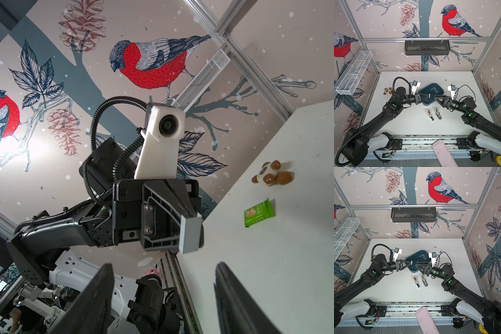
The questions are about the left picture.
- Must the end effector translate rightward to align with the small flat silvery-grey staple strip @ (191, 233)? Reply YES or NO.
- YES
